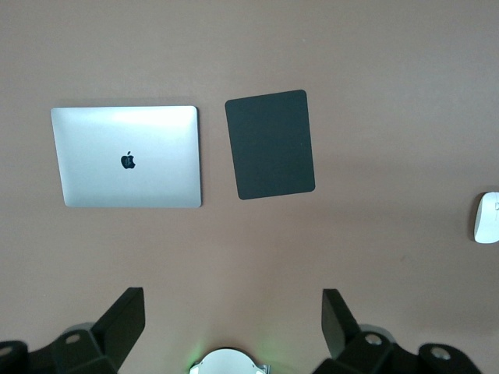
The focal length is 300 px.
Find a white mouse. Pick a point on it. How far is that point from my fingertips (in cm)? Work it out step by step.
Where the fingertips would meet: pixel (233, 304), depth ≈ 16.4 cm
White mouse: pixel (487, 214), depth ≈ 61.8 cm
Forward = object depth - fingertip depth = 61.8 - 16.4 = 45.4 cm
Right of the fingertips ≈ 49.7 cm
Down from the fingertips ≈ -1.2 cm
Straight-line distance = sqrt(forward^2 + right^2 + down^2) = sqrt(45.4^2 + 49.7^2 + (-1.2)^2) = 67.3 cm
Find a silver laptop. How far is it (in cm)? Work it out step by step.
Position in the image: (125, 156)
Opposite edges: (57, 158), (199, 156)
Size in the image = sqrt((199 - 57)^2 + (158 - 156)^2) = 142 px
True size ≈ 30.5 cm
Distance from the camera = focal length * true size / size in the image = 300 * 30.5 / 142 = 64.4 cm
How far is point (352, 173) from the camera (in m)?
0.633
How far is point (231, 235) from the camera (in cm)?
67.2
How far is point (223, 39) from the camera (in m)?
0.584
